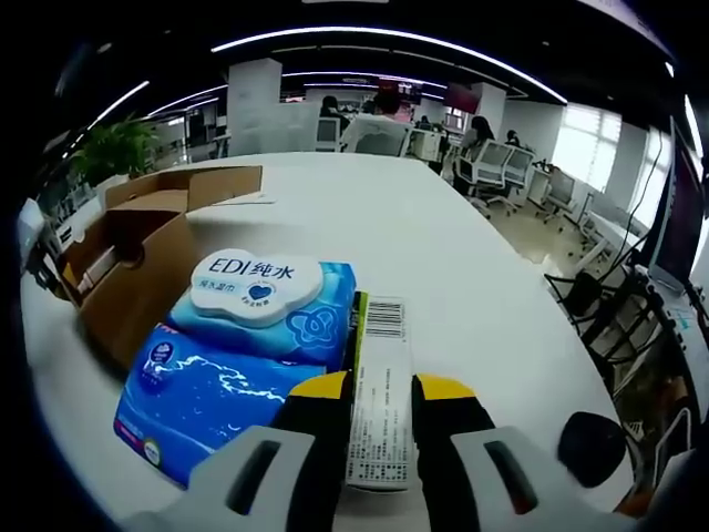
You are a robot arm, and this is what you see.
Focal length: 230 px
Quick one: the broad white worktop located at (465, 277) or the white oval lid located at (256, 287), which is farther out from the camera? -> The broad white worktop
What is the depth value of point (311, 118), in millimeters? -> 890 millimeters
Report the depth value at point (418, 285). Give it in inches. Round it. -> 11 inches
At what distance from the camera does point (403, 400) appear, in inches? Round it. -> 4 inches
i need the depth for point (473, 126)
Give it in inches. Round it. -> 85 inches
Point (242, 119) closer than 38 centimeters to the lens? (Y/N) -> N
